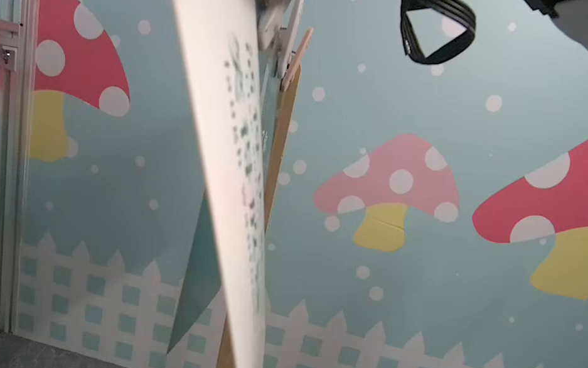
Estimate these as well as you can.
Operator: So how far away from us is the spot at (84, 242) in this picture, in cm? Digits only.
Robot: 63.3
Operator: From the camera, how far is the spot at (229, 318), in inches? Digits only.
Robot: 2.8
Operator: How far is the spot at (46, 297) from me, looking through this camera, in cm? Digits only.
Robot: 65.0
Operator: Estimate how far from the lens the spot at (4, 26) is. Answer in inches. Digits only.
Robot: 20.9
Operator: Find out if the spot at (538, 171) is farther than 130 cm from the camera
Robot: no
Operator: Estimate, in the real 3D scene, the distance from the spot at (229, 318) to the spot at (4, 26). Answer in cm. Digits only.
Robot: 63.1
